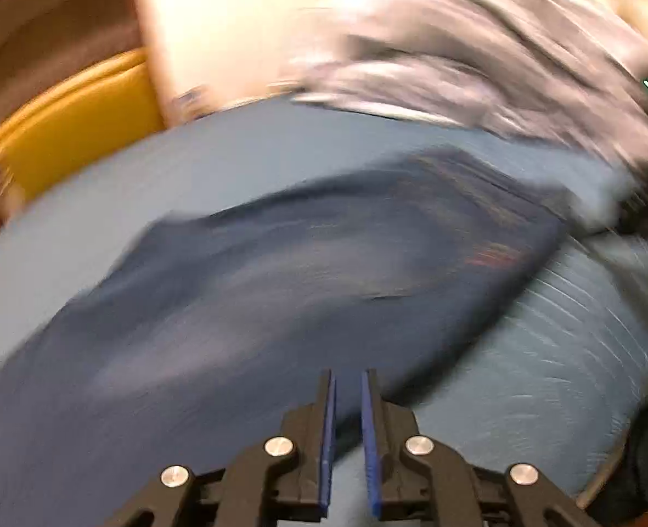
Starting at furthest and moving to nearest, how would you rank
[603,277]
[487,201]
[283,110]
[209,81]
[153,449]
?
[209,81] > [283,110] > [487,201] > [603,277] > [153,449]

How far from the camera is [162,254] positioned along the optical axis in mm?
310

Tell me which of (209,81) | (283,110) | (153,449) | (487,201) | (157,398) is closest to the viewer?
(153,449)

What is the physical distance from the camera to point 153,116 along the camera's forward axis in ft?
4.593

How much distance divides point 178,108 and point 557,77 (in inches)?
80.82

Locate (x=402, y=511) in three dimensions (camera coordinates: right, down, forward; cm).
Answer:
(1.6, 5.4, 5.9)

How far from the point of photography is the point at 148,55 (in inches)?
49.61

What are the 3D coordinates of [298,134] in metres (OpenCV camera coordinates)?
(-0.056, -0.271, 0.677)

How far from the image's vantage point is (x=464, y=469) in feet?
0.200

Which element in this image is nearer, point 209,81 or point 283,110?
point 283,110

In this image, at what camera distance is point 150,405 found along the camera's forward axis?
16.8cm

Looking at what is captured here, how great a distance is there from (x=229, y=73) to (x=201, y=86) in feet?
0.744

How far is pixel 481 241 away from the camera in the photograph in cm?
24.0

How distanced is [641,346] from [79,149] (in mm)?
1848

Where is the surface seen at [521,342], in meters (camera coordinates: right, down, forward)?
(0.116, 0.045, 0.171)

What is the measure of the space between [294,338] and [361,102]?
796mm

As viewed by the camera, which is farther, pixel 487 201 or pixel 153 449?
pixel 487 201

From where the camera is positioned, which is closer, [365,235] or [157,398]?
[157,398]

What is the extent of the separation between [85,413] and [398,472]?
0.685 ft

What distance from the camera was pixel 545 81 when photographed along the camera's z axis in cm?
46.3

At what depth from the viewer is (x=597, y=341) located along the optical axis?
157 mm

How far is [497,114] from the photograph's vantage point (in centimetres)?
54.9

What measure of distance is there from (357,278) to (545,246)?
153mm
